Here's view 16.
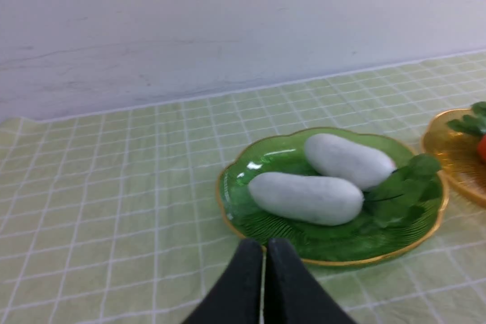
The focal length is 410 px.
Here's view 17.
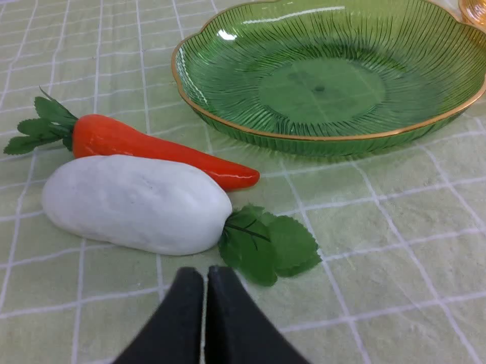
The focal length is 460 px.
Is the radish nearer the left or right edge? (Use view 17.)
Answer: left
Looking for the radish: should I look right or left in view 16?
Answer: right
